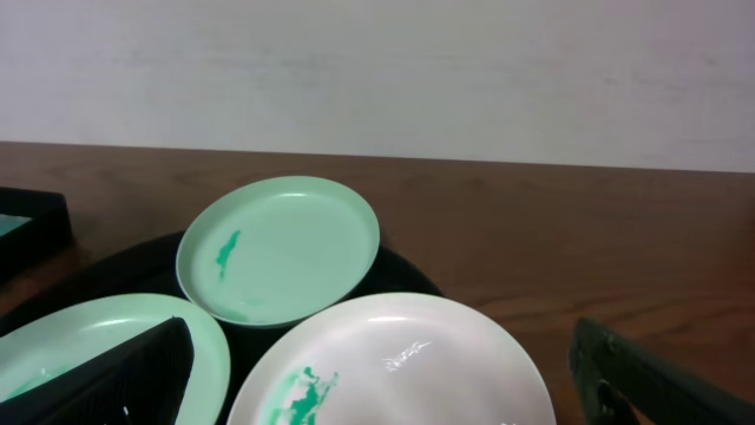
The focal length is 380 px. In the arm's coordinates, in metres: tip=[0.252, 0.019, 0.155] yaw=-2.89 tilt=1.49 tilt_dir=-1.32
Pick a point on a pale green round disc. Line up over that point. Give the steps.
Pale green round disc: pixel (278, 247)
Where the gripper would land: below the image
Offset right in the image ≈ -0.098 m
Offset up in the image ≈ 0.242 m
Image right, in the arm's axes = (cos(yaw), sin(yaw)) = (cos(-2.89), sin(-2.89)) = (-0.969, -0.249)
Image up, in the arm's axes = (-sin(yaw), cos(yaw)) = (0.249, -0.969)
Move = offset right × image right + offset up × image up = -0.098 × (-0.969, -0.249) + 0.242 × (0.249, -0.969) = (0.155, -0.210) m
Target = tip + move = (0.252, 0.019) + (0.155, -0.210) = (0.407, -0.191) m
Length of the move = √(0.155² + (-0.210)²) = 0.261 m
Lined up before the move (within 0.02 m)? 0.261 ≥ 0.02, so no
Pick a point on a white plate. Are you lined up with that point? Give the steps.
White plate: pixel (399, 358)
Where the gripper would land: below the image
Offset right in the image ≈ 0.014 m
Offset up in the image ≈ 0.118 m
Image right, in the arm's axes = (cos(yaw), sin(yaw)) = (cos(-2.89), sin(-2.89)) = (-0.969, -0.249)
Image up, in the arm's axes = (-sin(yaw), cos(yaw)) = (0.249, -0.969)
Move = offset right × image right + offset up × image up = 0.014 × (-0.969, -0.249) + 0.118 × (0.249, -0.969) = (0.016, -0.118) m
Target = tip + move = (0.252, 0.019) + (0.016, -0.118) = (0.268, -0.099) m
Length of the move = √(0.016² + (-0.118)²) = 0.119 m
Lined up (within 0.02 m)? 0.119 ≥ 0.02, so no
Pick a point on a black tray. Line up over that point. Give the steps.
Black tray: pixel (137, 270)
Where the gripper would land: below the image
Offset right in the image ≈ -0.227 m
Offset up in the image ≈ 0.216 m
Image right, in the arm's axes = (cos(yaw), sin(yaw)) = (cos(-2.89), sin(-2.89)) = (-0.969, -0.249)
Image up, in the arm's axes = (-sin(yaw), cos(yaw)) = (0.249, -0.969)
Move = offset right × image right + offset up × image up = -0.227 × (-0.969, -0.249) + 0.216 × (0.249, -0.969) = (0.274, -0.153) m
Target = tip + move = (0.252, 0.019) + (0.274, -0.153) = (0.526, -0.134) m
Length of the move = √(0.274² + (-0.153)²) = 0.314 m
Lined up before the move (within 0.02 m)? 0.314 ≥ 0.02, so no
